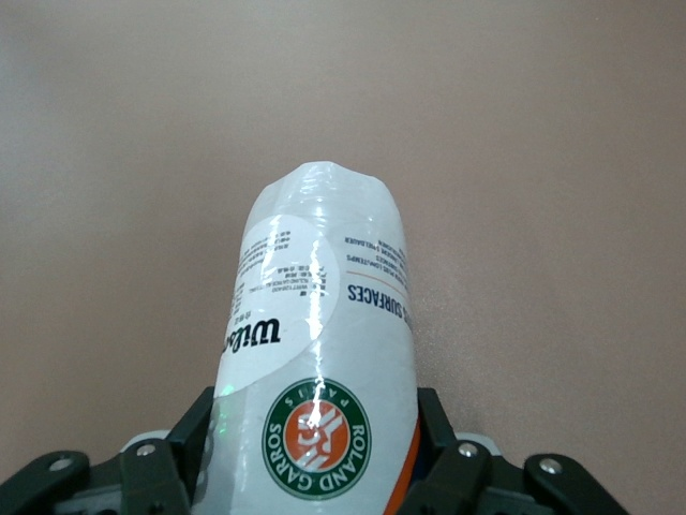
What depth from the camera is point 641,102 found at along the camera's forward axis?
0.28m

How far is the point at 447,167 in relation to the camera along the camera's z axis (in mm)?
270

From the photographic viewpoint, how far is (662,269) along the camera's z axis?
0.20 m

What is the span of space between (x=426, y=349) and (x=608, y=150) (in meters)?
0.18

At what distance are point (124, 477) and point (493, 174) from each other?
0.798 feet

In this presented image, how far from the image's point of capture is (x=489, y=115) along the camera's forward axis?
0.30 m

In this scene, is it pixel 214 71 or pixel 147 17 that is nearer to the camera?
pixel 214 71

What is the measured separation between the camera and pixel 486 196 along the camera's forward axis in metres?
0.25

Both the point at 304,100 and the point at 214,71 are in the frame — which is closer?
the point at 304,100

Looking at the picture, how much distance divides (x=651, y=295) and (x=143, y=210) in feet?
1.00

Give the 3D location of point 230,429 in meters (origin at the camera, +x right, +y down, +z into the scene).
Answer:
(-0.032, 0.046, 0.114)

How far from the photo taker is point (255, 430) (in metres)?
0.11

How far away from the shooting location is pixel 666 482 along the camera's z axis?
15.2 centimetres

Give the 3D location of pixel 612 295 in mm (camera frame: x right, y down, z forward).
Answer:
(129, 16, 200)

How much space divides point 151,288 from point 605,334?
241 millimetres

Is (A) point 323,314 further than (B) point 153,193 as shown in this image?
No

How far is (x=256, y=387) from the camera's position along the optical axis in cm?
11.6

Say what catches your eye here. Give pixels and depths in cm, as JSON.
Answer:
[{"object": "can", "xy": [316, 365], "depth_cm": 11.6}]
